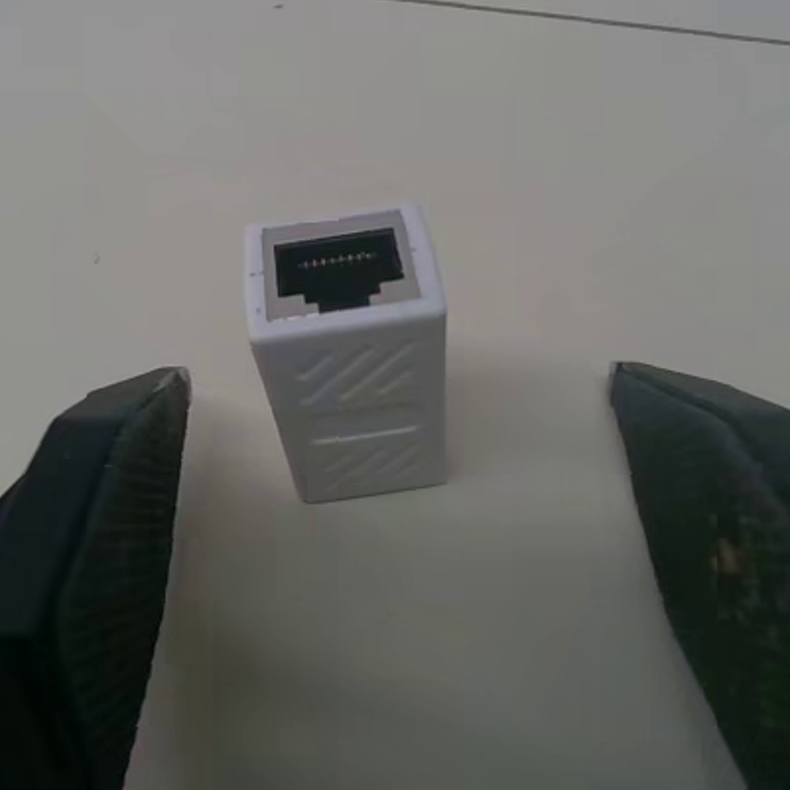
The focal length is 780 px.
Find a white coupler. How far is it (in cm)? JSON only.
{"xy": [347, 351], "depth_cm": 8.0}
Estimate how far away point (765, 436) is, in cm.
7.1
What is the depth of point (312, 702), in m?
0.085
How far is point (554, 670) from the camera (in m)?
0.084
